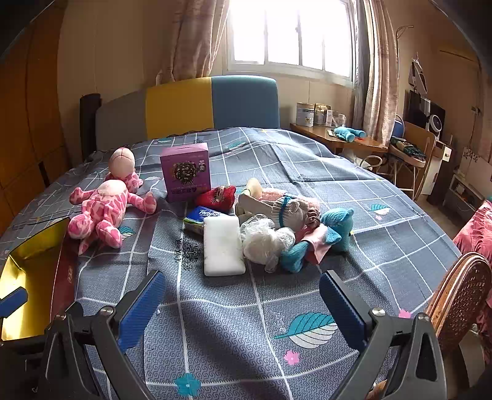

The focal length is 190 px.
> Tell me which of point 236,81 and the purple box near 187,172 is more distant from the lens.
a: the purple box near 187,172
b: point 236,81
b
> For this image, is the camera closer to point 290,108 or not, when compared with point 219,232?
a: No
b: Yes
a
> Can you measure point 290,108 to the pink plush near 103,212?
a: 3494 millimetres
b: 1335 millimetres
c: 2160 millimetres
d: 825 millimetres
b
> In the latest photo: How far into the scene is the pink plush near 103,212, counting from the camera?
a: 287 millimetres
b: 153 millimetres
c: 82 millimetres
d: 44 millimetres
a
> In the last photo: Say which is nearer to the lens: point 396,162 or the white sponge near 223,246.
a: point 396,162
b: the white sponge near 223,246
b
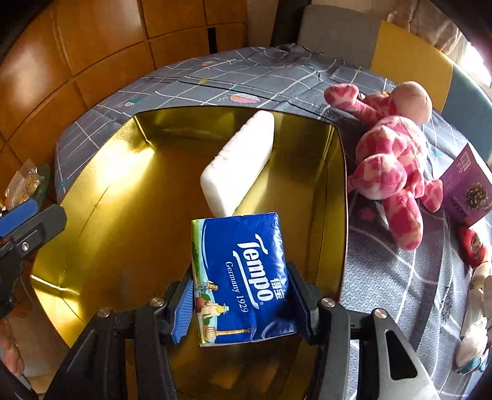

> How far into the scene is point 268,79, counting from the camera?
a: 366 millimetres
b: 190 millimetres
a
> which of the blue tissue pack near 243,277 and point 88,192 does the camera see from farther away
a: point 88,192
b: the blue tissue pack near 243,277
a
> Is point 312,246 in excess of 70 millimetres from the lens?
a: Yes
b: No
a
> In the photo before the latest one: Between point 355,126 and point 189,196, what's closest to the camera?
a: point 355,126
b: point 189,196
b
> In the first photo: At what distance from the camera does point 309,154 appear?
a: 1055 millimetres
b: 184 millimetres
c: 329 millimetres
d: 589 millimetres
d
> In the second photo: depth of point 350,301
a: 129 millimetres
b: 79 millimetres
a
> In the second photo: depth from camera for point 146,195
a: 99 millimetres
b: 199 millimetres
b
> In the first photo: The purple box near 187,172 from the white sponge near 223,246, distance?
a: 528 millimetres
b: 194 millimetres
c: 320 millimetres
b
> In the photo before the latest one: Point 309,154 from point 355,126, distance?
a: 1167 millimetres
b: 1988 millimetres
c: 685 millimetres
a
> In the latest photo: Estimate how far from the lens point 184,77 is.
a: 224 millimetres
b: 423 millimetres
b
